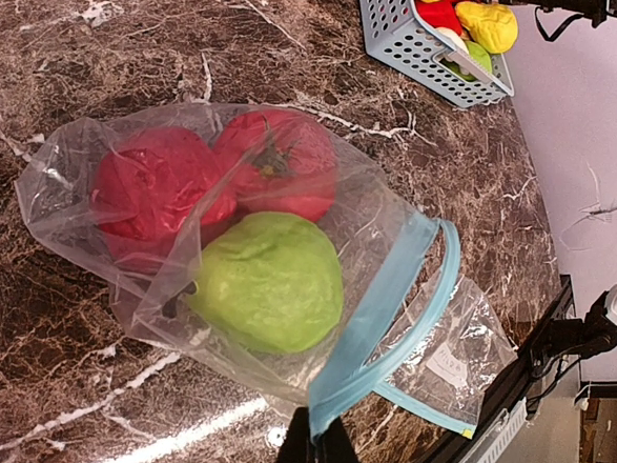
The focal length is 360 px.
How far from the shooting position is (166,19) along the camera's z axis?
0.24 metres

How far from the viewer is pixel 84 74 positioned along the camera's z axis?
19.8 cm

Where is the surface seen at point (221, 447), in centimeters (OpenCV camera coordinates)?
(-5.9, 14.6, 20.9)

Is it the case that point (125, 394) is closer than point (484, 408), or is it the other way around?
point (125, 394)

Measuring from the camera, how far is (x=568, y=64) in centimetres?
54.1

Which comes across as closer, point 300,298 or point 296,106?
point 300,298

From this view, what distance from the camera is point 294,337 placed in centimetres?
16.1

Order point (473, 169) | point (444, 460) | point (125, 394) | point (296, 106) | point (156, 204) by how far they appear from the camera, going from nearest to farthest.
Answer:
1. point (156, 204)
2. point (125, 394)
3. point (296, 106)
4. point (444, 460)
5. point (473, 169)

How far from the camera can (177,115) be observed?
230mm

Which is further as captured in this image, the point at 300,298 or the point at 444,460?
the point at 444,460

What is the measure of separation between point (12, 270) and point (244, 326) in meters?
0.14

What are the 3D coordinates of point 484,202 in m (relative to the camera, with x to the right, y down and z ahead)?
(0.239, -0.039, 0.450)

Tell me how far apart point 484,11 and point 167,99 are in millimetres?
401

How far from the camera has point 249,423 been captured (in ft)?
0.74

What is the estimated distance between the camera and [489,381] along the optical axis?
36.1 centimetres

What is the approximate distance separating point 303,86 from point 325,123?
1.54 inches

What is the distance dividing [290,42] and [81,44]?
7.33 inches

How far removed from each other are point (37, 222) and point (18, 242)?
17 millimetres

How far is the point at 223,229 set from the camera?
17.0 cm

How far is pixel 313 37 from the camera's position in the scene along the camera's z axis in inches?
12.75

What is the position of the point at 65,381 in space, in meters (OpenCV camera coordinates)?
(-0.142, 0.088, 0.165)

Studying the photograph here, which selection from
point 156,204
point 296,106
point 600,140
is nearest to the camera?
point 156,204

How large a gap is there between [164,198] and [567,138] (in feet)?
2.48
